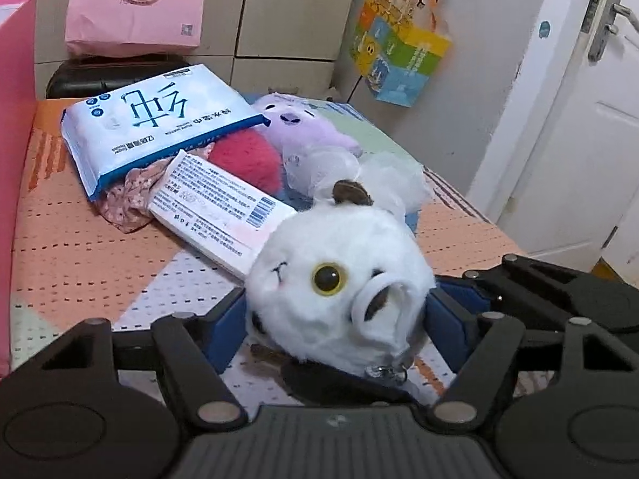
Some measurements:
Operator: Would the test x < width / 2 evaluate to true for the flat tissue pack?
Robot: yes
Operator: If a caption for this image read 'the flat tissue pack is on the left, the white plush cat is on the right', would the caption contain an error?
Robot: no
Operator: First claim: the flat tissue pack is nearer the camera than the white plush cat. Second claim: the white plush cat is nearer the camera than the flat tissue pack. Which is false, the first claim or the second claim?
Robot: the first claim
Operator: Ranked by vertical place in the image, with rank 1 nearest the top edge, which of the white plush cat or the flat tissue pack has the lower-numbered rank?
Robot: the flat tissue pack
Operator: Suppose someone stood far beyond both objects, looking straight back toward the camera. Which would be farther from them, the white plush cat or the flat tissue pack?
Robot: the white plush cat
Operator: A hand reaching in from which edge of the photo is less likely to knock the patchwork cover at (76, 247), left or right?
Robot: right
